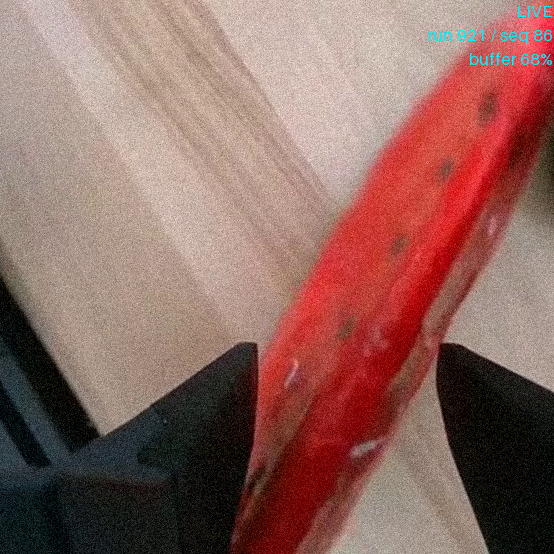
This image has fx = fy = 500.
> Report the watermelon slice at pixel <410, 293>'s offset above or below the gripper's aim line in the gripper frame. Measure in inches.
0.8 inches up
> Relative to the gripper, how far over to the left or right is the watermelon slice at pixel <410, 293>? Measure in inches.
0.3 inches to the right
